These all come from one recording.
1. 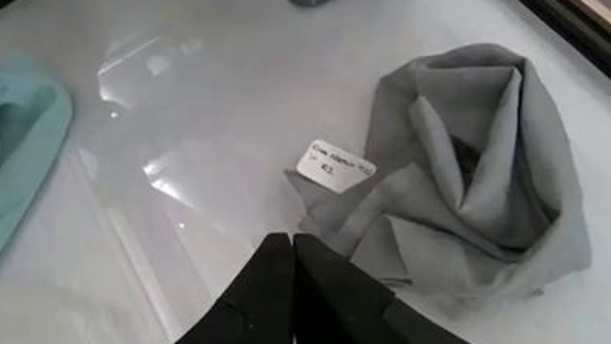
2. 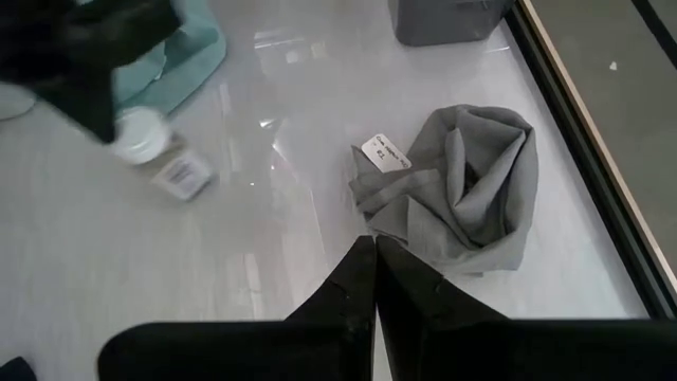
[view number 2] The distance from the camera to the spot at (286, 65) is 0.419 m.
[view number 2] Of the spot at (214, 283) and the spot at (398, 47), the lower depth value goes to the spot at (214, 283).
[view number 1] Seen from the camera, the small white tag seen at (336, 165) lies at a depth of 0.380 m.
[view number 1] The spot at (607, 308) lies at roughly 0.341 m from the camera.
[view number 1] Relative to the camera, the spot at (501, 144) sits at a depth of 0.309 m.
